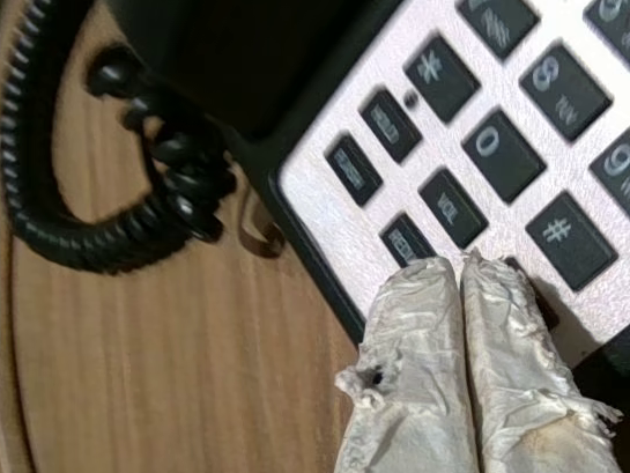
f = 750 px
What does the keypad measure lengthwise (cm)? Tell me briefly. -> around 1.5 cm
Along the viewing direction, how far away is the keypad (cm)? Answer in a sentence. -> It's 12.4 cm away.
